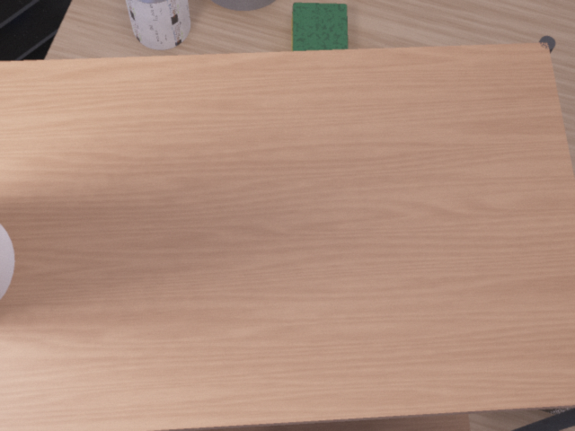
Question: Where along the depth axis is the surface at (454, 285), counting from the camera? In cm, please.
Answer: 39.6

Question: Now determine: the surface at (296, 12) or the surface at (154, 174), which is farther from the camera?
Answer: surface at (296, 12)

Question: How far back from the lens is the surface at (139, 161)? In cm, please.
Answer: 41.2

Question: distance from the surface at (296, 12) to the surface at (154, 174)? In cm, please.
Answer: 68.5

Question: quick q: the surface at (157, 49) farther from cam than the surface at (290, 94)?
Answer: Yes.

